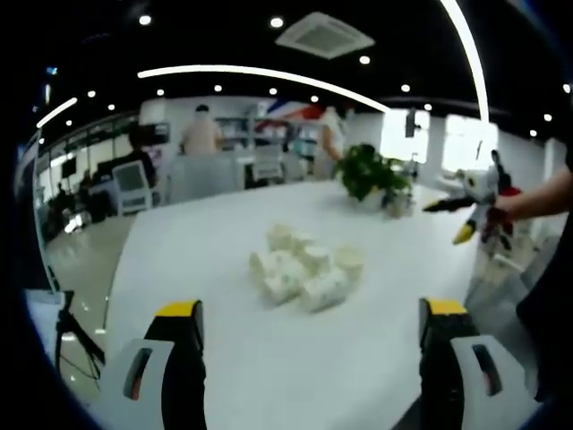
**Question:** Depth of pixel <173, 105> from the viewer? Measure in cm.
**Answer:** 318.1

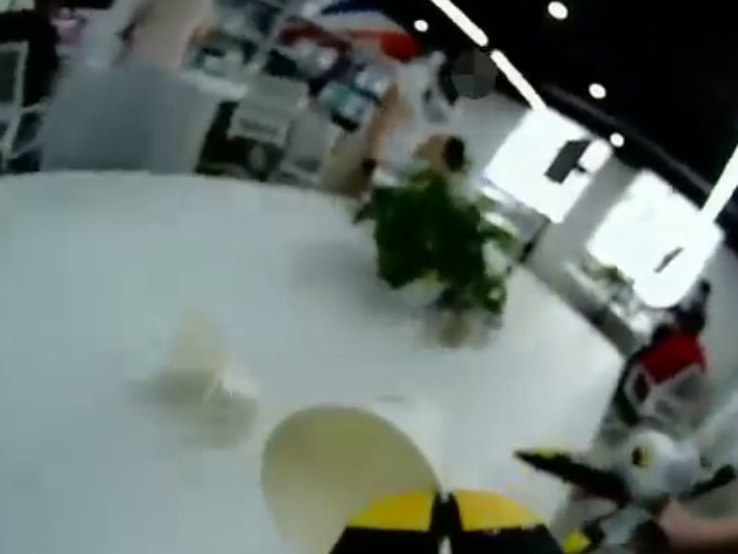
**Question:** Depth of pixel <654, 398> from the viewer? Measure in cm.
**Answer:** 199.0

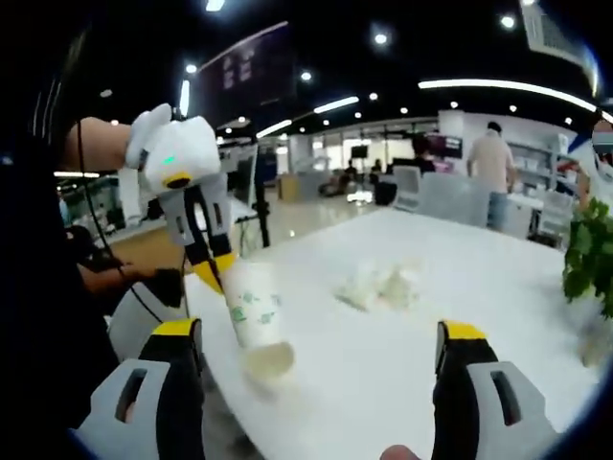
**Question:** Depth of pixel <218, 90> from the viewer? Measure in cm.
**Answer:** 59.9

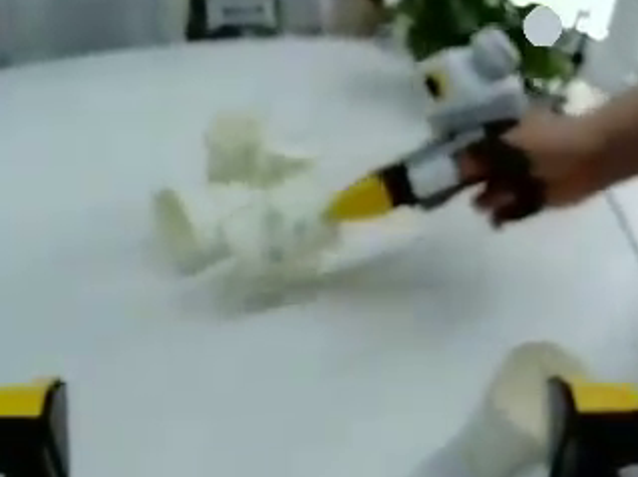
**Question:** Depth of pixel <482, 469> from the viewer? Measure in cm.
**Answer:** 22.8

